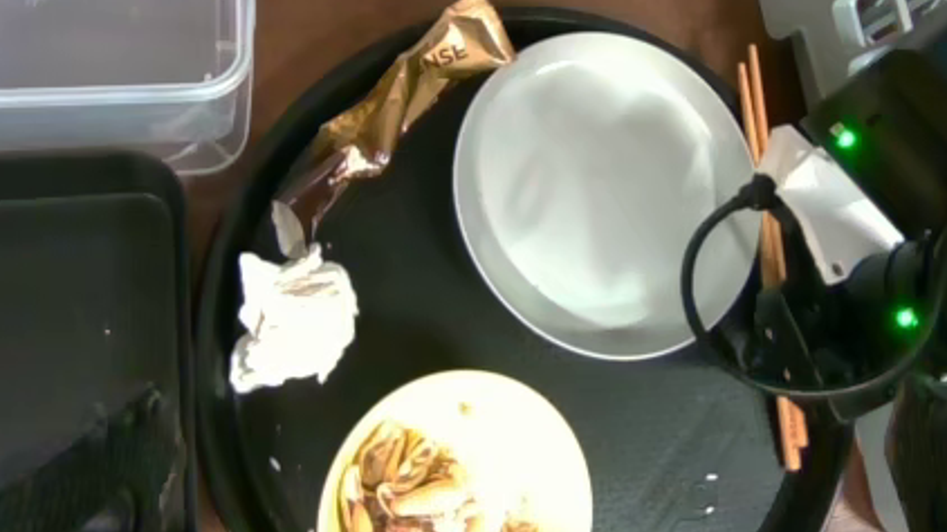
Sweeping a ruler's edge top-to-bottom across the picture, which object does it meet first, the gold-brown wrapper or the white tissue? The gold-brown wrapper
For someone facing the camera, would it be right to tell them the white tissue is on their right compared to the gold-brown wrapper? Yes
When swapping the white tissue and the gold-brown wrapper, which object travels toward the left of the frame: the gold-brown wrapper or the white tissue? The gold-brown wrapper
